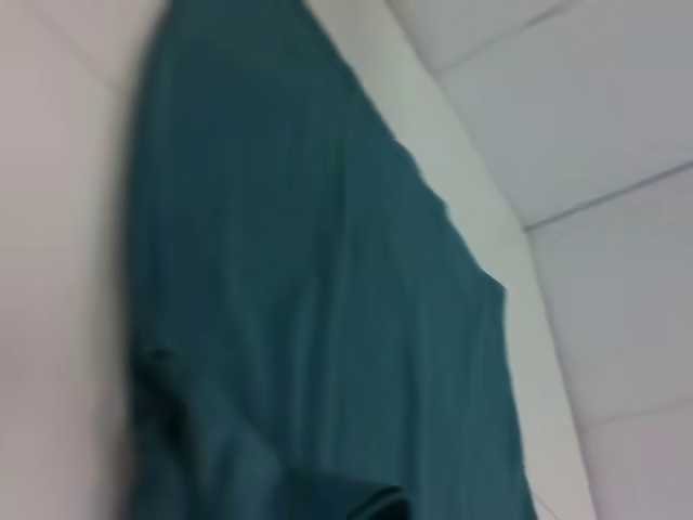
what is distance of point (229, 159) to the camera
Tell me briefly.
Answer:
Point (229, 159) sits 36.2 centimetres from the camera.
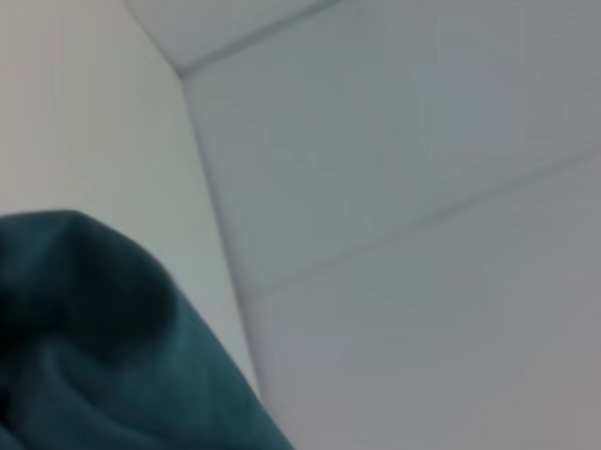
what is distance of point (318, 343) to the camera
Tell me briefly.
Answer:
Point (318, 343) sits 97.3 centimetres from the camera.
